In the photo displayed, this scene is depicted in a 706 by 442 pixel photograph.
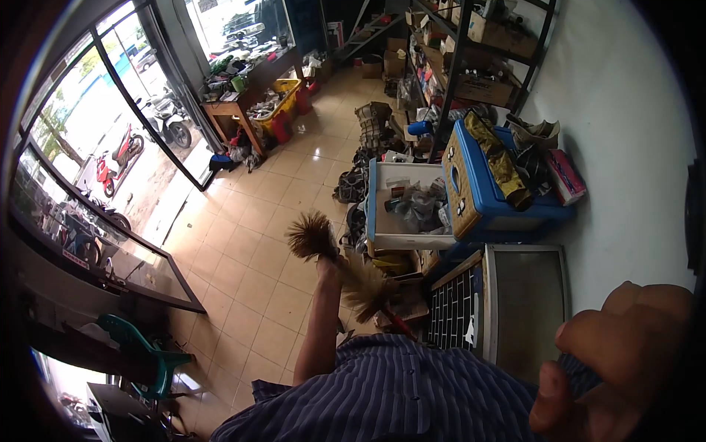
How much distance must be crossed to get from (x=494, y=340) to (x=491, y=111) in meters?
1.333

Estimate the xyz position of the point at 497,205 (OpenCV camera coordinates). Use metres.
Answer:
(0.432, -0.044, 0.579)

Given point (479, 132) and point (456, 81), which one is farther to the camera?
point (456, 81)

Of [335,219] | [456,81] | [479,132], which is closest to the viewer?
[479,132]

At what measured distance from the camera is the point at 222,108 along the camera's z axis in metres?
1.672

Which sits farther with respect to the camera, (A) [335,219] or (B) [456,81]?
(A) [335,219]

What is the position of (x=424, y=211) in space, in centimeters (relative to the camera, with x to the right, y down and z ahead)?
(31.2, -4.0, 95.9)

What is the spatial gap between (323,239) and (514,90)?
1.130 m

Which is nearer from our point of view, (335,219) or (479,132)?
(479,132)

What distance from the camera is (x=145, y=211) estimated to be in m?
2.795

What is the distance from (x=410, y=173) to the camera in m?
1.061

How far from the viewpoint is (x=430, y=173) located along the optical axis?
1055 mm

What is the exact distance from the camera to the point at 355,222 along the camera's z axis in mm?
1648

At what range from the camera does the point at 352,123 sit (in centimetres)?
241.1

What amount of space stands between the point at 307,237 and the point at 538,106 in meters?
1.175

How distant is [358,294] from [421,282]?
986 millimetres

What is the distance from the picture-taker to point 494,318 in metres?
0.537

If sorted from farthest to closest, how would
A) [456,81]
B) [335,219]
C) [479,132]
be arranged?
[335,219] > [456,81] > [479,132]

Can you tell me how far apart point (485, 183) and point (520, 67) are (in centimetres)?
97.2

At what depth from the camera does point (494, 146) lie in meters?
0.604

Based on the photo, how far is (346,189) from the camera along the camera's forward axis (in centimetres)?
191.2

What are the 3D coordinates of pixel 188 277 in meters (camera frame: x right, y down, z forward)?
(-1.650, 0.574, 1.784)

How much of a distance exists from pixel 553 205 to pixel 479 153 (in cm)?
33.5
